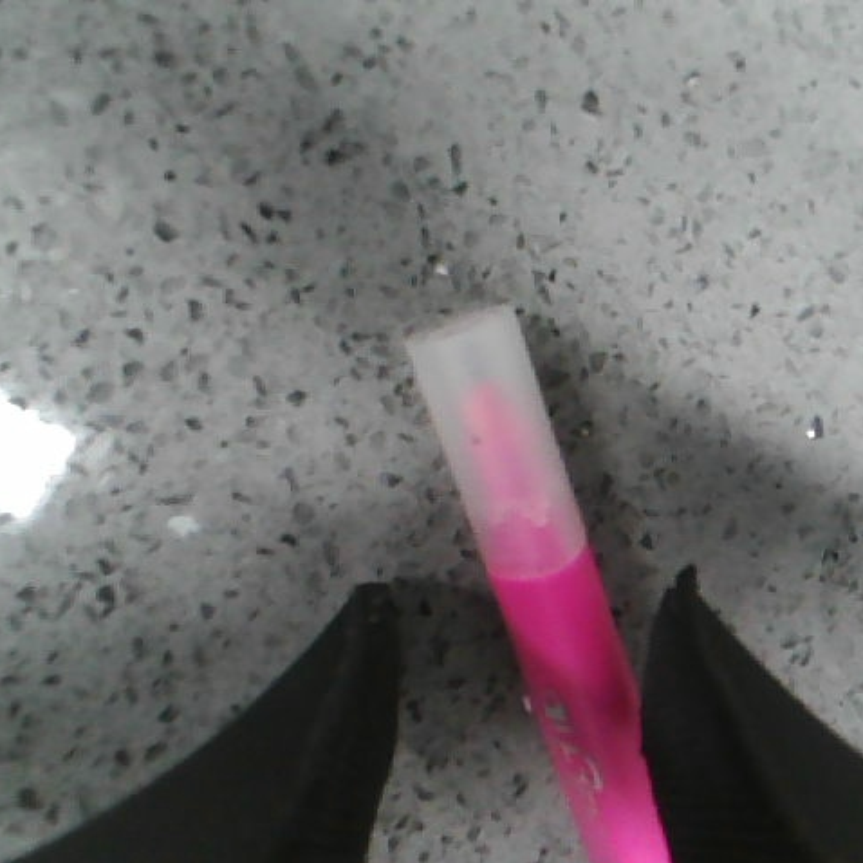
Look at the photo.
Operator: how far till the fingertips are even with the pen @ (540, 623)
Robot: 0.6cm
